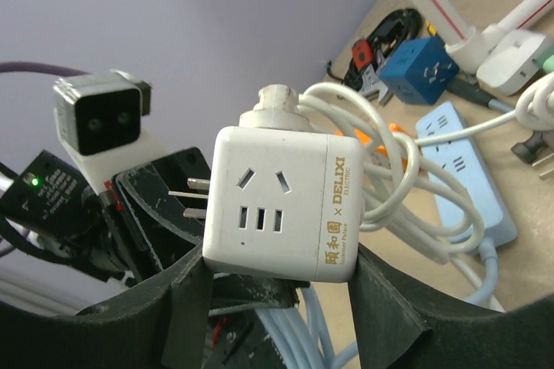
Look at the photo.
(1) To fix the centring error on the white plug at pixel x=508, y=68, should the camera be rotated right or left?
A) left
B) right
Solution: B
(2) Which way should the wrist camera pan, left or right, to push the blue power strip out of the image soonest?
A) left
B) right
Solution: A
(3) Suppose a sound pulse were emitted from the camera. Which would it hit sooner, the blue power strip or the white socket block at pixel x=285, y=207?
A) the blue power strip
B) the white socket block
Solution: B
(4) If the wrist camera were aimed at the white plug, which way should it pan to aim at the white socket block at pixel x=285, y=207, right or left?
A) right
B) left
Solution: B
(5) To get the white socket block at pixel x=285, y=207 sliding away from the blue power strip, which side of it do I hit, right or left, camera view?
A) right
B) left
Solution: A
